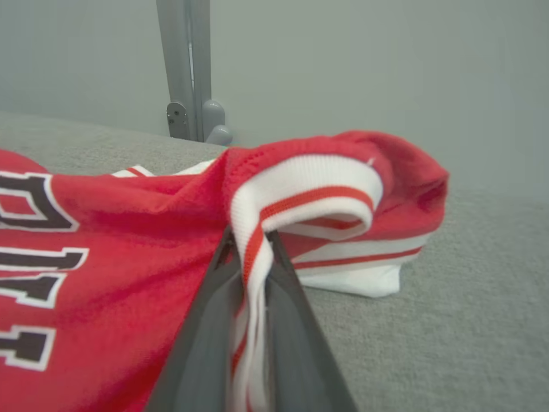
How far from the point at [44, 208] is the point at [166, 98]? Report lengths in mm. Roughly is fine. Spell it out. Three hundred sixty-eight millimetres.
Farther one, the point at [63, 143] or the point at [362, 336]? The point at [63, 143].
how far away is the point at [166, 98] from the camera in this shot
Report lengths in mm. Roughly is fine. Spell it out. Four hundred twenty-seven millimetres.
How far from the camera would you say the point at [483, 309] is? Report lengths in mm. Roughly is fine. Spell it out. One hundred thirty millimetres.
